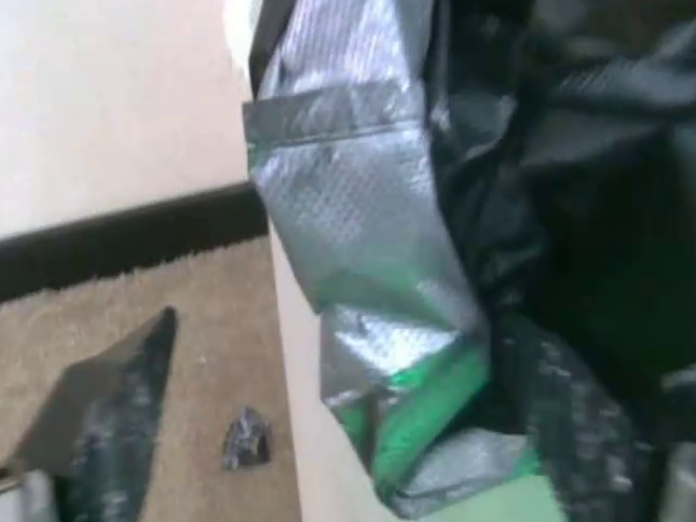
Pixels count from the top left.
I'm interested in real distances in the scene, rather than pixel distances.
Question: Please estimate how far pixel [71, 19] lies from pixel [109, 183].
Answer: around 12.1 cm

Question: Is it pixel [12, 327] or pixel [258, 495] that's closer to the camera?
Answer: pixel [258, 495]

Question: How far does the camera sit from pixel [200, 170]?
Answer: around 52.2 cm

Question: Which object lies further away from the lens, pixel [71, 19] or pixel [37, 234]?
Answer: pixel [37, 234]

Question: what depth is pixel [109, 183] at
Answer: around 49.2 cm

Question: How far away from the viewer does pixel [13, 320] sit?
Answer: around 47.3 cm

Question: Measure pixel [12, 327] to pixel [200, 170], straight line.
Answer: around 21.2 cm

